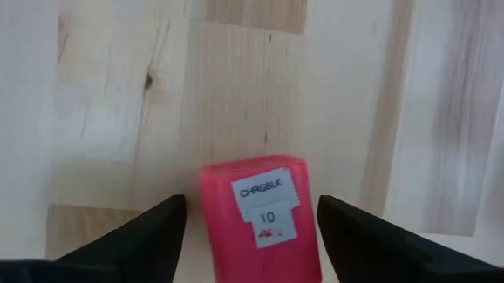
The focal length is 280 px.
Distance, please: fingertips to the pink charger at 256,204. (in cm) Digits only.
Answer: 3.6
